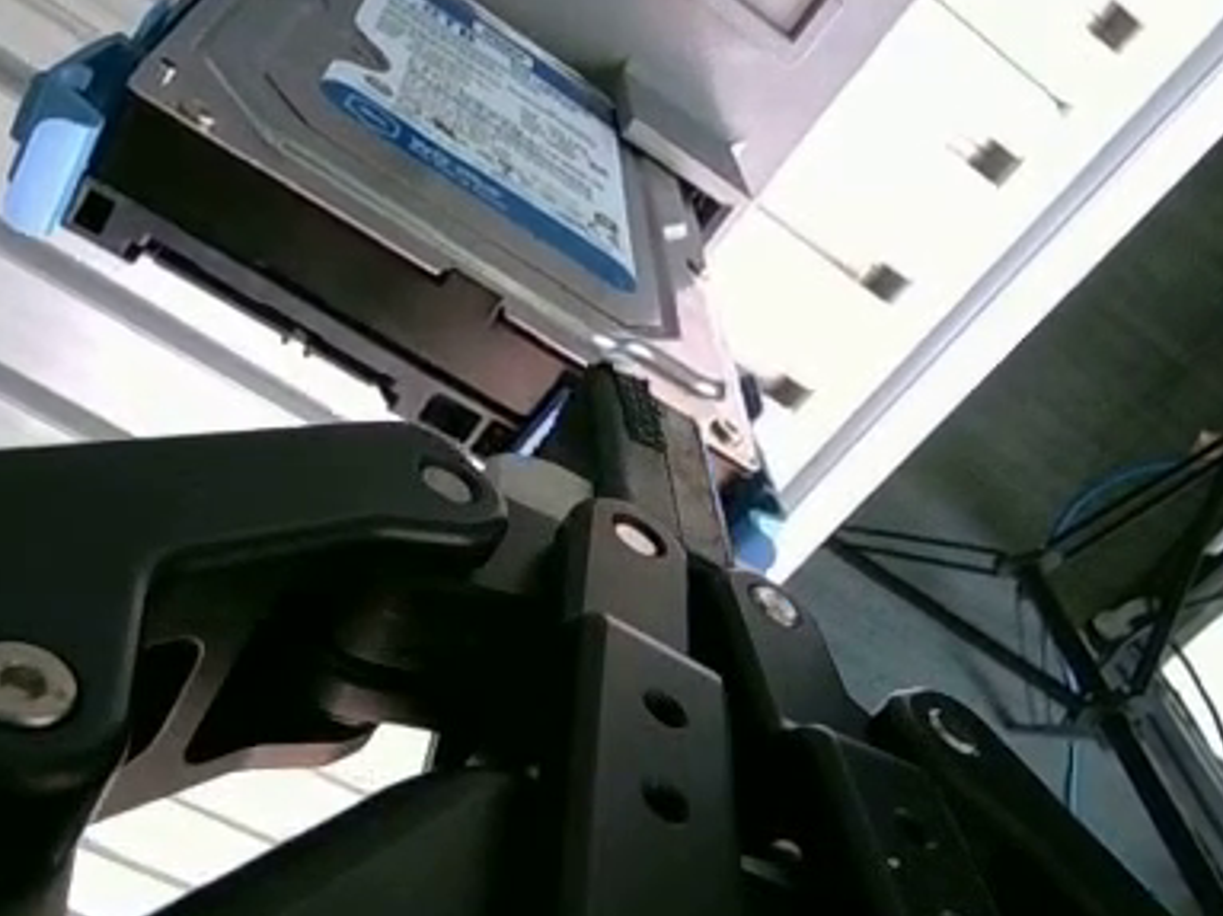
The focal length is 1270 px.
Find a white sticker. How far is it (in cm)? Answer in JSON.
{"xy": [467, 97], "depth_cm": 22.4}
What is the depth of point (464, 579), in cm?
11.0
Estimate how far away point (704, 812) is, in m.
0.08
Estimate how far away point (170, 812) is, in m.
0.44
